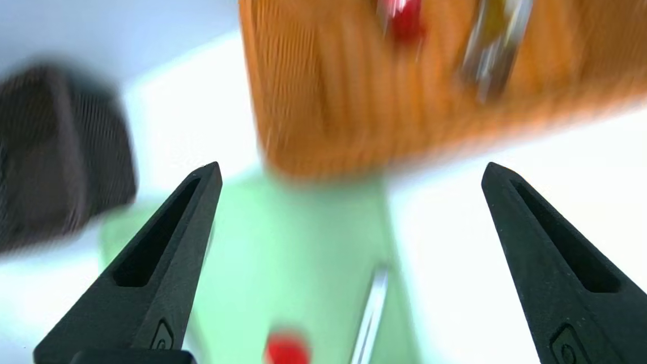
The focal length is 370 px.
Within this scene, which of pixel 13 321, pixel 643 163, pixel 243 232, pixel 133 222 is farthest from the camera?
pixel 13 321

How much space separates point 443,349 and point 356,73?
0.269m

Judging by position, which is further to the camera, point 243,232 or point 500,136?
point 243,232

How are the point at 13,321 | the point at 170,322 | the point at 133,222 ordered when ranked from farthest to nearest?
the point at 13,321, the point at 133,222, the point at 170,322

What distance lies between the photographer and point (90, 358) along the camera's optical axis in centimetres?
5.6

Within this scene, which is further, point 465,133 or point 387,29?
point 387,29

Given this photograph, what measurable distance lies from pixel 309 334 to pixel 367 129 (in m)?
0.215

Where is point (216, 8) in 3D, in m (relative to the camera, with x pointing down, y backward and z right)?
(-0.179, -0.380, -0.111)

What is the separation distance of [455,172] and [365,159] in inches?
4.09

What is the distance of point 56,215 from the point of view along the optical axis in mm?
512

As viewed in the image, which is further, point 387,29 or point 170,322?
point 387,29

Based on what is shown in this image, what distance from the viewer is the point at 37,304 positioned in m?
0.540

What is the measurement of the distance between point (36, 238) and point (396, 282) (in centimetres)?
38.7

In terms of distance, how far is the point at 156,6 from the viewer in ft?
1.174

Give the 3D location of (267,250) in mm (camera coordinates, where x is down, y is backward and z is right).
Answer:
(74, -394, -60)

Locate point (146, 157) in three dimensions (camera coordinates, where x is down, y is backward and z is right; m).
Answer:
(-0.032, -0.467, -0.227)

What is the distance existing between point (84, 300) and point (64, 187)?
54.7 centimetres

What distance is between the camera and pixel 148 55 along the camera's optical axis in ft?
1.434

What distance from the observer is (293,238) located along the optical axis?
384 mm

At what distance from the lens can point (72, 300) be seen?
511 millimetres

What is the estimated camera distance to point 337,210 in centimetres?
36.7

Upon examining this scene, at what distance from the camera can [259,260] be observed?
1.302 ft

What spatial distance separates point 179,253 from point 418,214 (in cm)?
28.3
